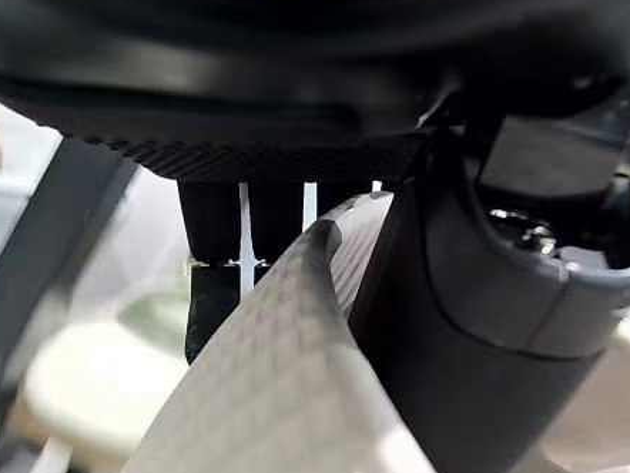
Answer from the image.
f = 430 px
the point at (495, 443)–the point at (518, 221) distance (mm): 40
the point at (183, 463) depth estimate (mm): 66
the point at (522, 442) depth value (mm): 71
the point at (116, 136) z-depth (mm): 67
the point at (116, 136) distance from the point at (307, 171) (mm): 33
